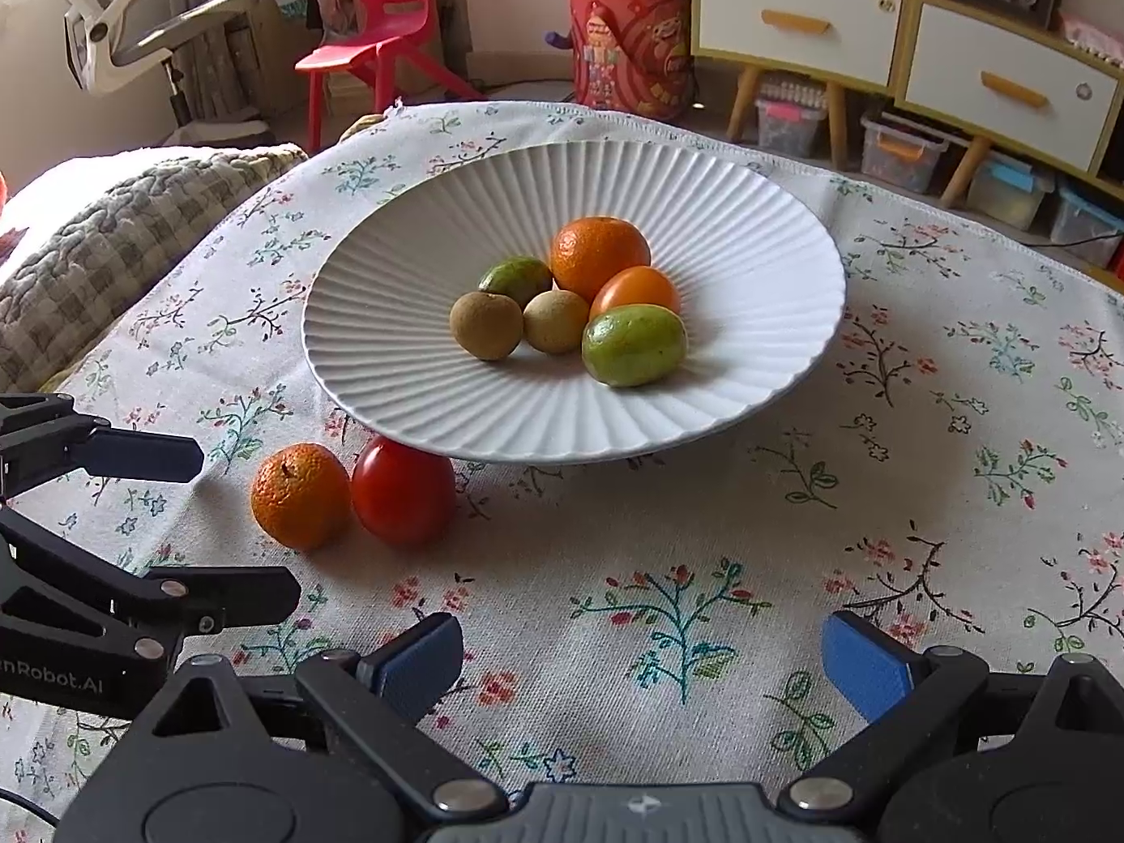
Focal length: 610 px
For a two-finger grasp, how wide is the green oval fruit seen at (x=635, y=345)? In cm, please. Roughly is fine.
3 cm
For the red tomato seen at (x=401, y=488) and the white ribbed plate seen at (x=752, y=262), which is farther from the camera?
the white ribbed plate
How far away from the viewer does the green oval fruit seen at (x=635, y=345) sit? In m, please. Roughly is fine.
0.18 m
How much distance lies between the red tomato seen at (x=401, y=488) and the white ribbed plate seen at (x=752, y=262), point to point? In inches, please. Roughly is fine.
6 in
